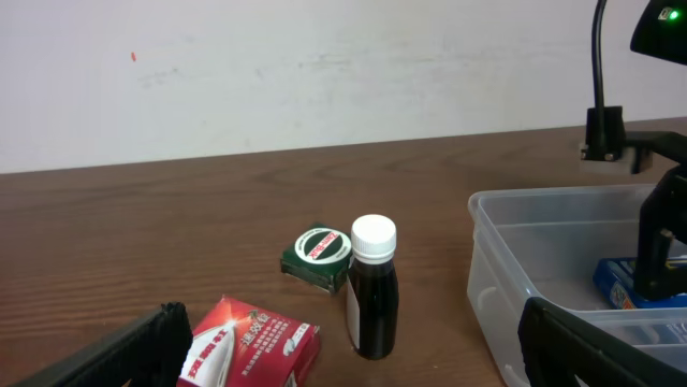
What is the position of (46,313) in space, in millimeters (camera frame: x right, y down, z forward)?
(-276, 109, 318)

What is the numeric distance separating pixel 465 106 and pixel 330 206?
323 mm

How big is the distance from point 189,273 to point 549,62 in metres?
0.64

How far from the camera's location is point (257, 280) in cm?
34.8

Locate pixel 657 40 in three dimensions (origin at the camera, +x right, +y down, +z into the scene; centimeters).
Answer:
(18.8, -9.3, 20.8)

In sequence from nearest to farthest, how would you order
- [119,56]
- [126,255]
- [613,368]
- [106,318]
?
1. [613,368]
2. [106,318]
3. [126,255]
4. [119,56]

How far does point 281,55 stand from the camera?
52.5cm

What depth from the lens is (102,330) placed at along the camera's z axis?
300 millimetres

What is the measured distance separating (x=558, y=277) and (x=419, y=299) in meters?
0.13

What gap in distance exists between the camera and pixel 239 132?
1.901 ft

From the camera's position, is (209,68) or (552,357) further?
(209,68)

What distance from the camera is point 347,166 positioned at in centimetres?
55.8

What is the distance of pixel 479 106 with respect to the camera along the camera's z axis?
2.016 ft

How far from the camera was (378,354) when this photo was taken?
0.870 ft

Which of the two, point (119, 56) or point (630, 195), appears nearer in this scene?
point (630, 195)

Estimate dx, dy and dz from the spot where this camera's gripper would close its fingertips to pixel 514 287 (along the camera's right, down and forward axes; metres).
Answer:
(0.100, 0.021, 0.108)

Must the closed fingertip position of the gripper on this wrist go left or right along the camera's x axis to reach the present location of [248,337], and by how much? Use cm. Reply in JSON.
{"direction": "left", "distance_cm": 6.9}

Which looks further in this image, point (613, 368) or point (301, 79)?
point (301, 79)

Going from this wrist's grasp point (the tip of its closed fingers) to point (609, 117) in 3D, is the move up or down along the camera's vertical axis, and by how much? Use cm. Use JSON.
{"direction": "up", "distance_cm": 8.9}

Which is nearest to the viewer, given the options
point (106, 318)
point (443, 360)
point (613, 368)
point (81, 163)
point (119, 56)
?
point (613, 368)

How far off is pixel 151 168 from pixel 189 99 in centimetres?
13.5

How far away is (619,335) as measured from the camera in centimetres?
19.2

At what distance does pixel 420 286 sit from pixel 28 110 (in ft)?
2.02

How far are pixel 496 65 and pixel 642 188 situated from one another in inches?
14.83

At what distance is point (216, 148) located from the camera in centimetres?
58.9

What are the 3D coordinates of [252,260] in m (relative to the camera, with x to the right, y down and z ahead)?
(-0.100, 0.071, 0.372)

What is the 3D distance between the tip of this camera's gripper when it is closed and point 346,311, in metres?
0.23
